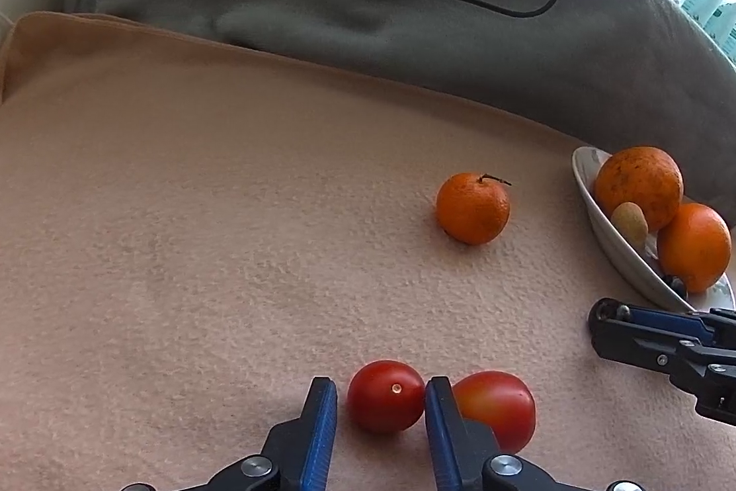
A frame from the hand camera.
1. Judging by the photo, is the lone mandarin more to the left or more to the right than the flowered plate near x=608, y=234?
Left
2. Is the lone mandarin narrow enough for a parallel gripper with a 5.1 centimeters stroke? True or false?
True
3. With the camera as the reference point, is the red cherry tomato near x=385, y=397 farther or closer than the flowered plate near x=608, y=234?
Closer
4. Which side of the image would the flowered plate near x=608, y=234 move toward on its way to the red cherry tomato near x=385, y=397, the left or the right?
Left
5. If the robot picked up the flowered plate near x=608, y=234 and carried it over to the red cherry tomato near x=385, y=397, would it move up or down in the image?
Down
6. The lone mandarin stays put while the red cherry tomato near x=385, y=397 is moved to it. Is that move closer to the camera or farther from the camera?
Farther
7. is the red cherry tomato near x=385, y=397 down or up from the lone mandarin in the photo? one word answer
Down
